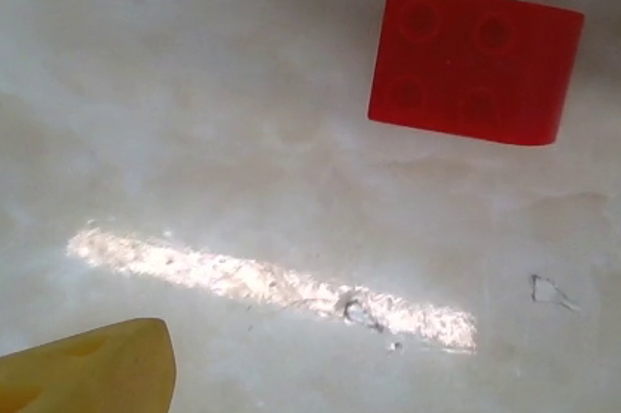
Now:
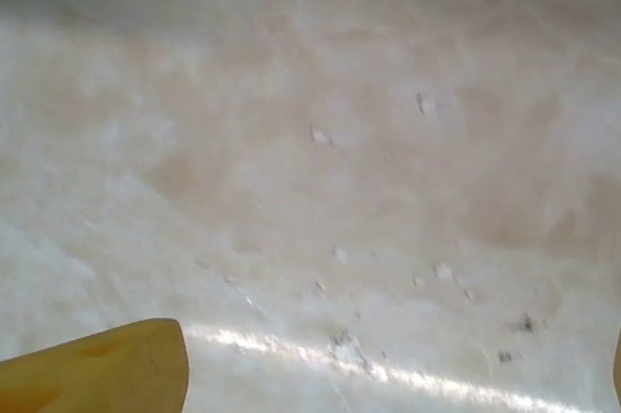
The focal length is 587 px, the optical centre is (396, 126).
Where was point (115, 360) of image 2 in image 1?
on the gripper
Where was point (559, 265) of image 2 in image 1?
out of view
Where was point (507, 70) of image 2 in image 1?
out of view
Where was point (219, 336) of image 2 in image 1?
out of view
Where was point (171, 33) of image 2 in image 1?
[88, 113]
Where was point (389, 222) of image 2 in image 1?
out of view
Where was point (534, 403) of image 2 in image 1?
out of view
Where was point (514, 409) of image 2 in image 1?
out of view
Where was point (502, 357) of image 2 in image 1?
out of view
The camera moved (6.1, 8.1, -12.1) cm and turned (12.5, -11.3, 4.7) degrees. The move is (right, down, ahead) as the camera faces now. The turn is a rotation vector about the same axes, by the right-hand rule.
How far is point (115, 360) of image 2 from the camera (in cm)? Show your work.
Match in image 1: it moves with the camera, so can't triangulate
Estimated depth ≈ 7.4 cm
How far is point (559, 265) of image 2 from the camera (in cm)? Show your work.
Match in image 1: out of view, so can't triangulate
Estimated depth ≈ 24.4 cm
